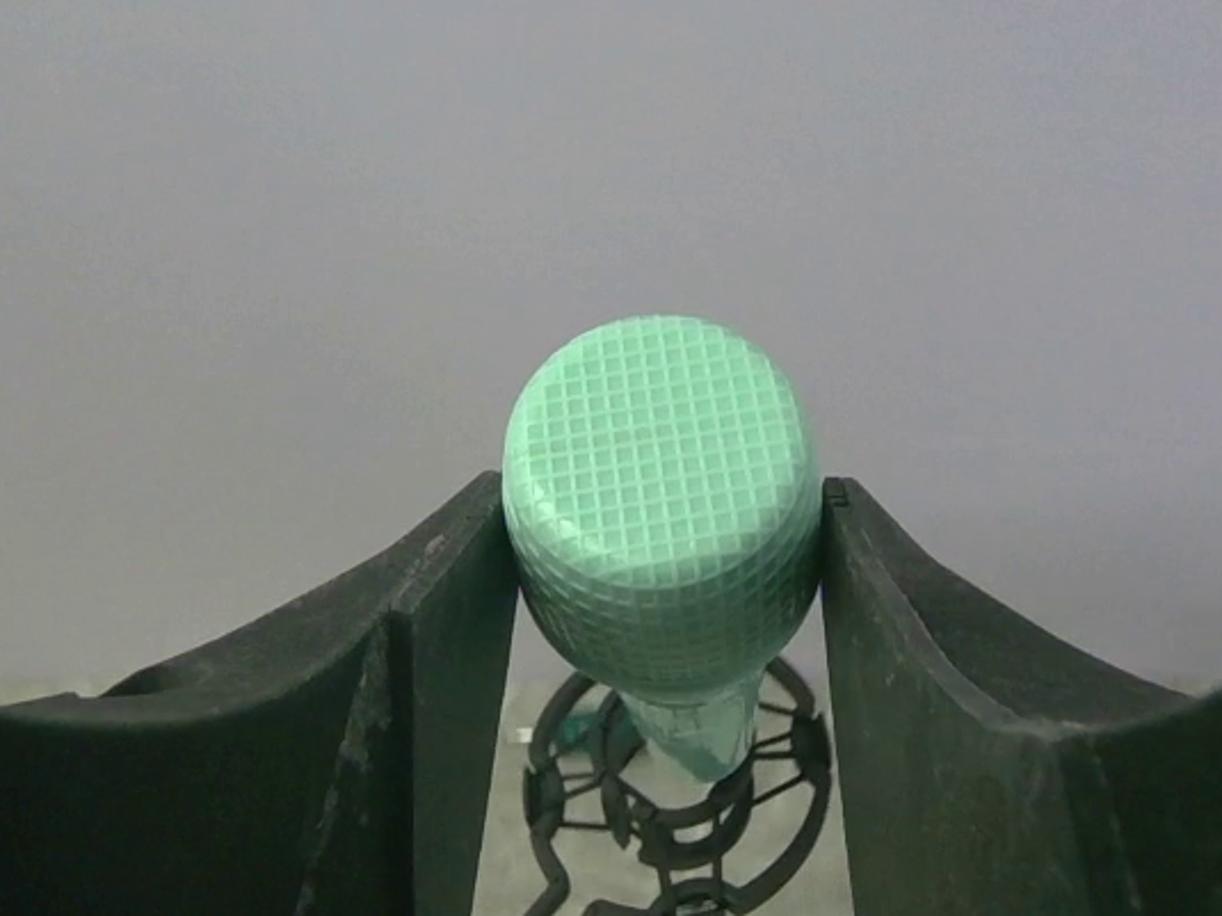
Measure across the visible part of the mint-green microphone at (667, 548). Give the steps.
True size ≈ 3.7 cm
Endpoints: (515, 548), (814, 548)
Apparent size = 814 − 515 = 299 px
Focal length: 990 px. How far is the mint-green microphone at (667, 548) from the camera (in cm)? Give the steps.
Distance = focal length × true size ÷ apparent size = 990 × 3.7 ÷ 299 = 12.3 cm
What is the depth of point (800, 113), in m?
0.38
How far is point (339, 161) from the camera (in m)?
0.39
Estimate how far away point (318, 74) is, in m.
0.36
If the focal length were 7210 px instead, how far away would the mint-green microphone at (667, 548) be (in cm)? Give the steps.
Distance = focal length × true size ÷ apparent size = 7210 × 3.7 ÷ 299 = 89.2 cm
